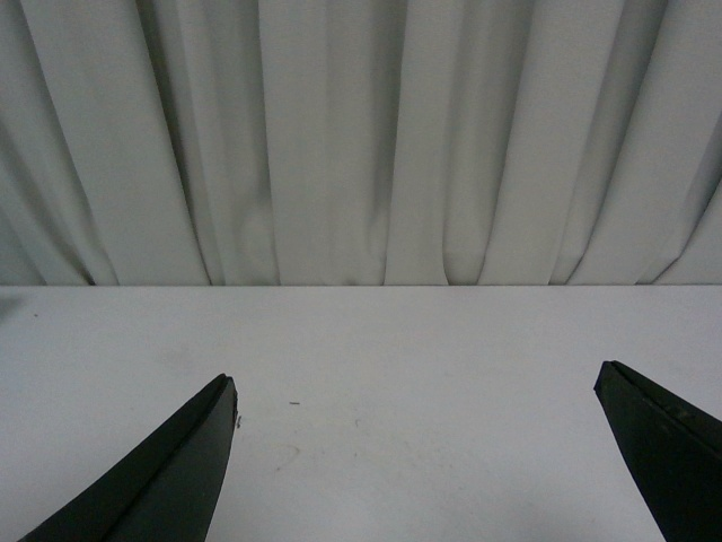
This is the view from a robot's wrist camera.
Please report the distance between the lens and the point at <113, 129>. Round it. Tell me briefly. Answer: The point at <113, 129> lies at roughly 0.47 m from the camera.
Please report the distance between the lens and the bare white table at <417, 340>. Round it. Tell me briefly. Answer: The bare white table at <417, 340> lies at roughly 0.52 m from the camera.
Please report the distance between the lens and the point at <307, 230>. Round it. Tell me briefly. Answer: The point at <307, 230> lies at roughly 0.55 m from the camera.
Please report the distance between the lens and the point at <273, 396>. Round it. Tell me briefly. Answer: The point at <273, 396> lies at roughly 0.44 m from the camera.
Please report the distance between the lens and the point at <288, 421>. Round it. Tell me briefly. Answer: The point at <288, 421> lies at roughly 0.41 m from the camera.
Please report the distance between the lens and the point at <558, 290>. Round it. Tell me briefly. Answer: The point at <558, 290> lies at roughly 0.61 m from the camera.
